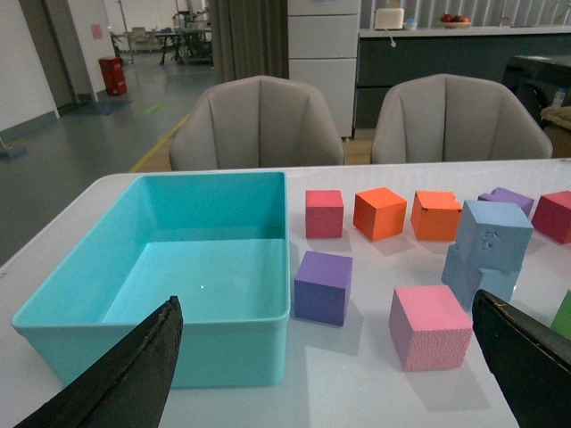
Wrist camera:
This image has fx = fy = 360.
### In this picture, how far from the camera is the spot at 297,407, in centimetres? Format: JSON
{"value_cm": 33.5}

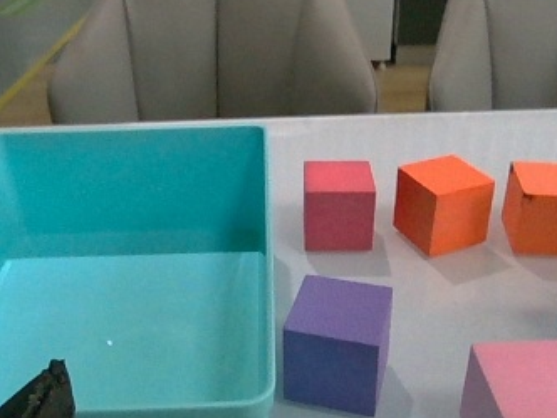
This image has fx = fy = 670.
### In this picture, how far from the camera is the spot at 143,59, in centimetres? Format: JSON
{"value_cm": 102.3}

